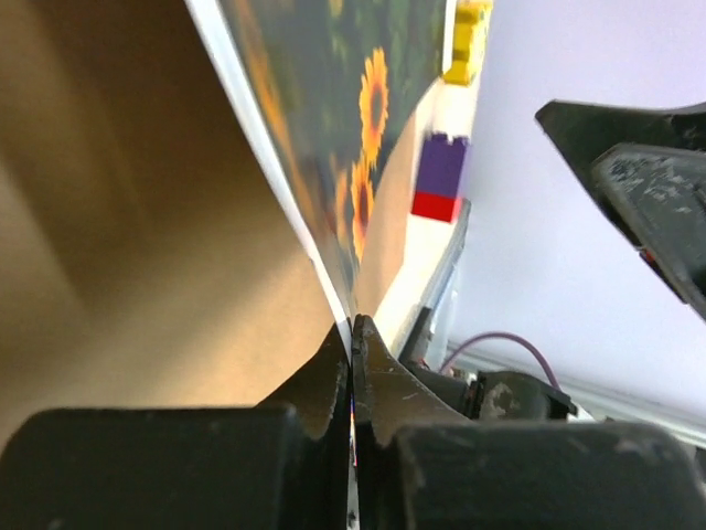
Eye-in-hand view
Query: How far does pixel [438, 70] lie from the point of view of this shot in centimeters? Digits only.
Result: 34.3
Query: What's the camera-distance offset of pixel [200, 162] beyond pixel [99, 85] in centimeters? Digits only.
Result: 3.3
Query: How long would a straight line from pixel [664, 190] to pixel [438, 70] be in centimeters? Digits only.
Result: 21.3
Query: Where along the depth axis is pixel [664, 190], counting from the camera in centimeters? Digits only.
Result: 17.0
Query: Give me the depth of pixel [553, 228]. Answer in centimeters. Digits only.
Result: 64.5
